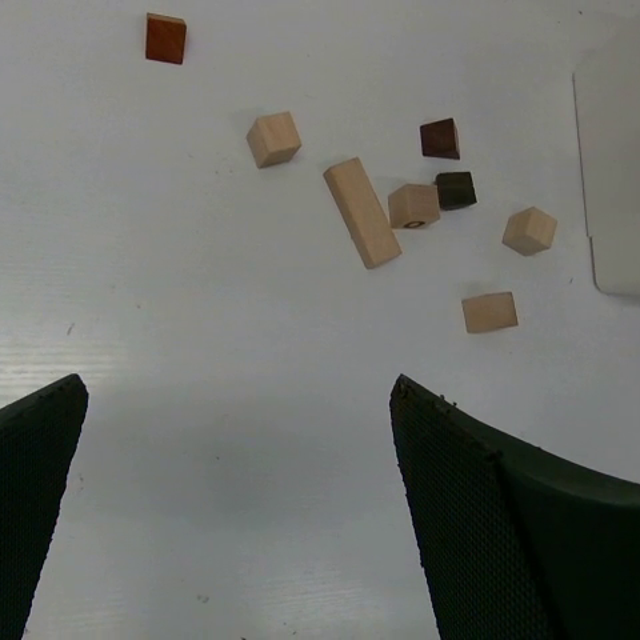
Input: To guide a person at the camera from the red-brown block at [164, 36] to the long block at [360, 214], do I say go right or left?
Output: right
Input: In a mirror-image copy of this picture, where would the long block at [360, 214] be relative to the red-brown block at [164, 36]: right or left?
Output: left
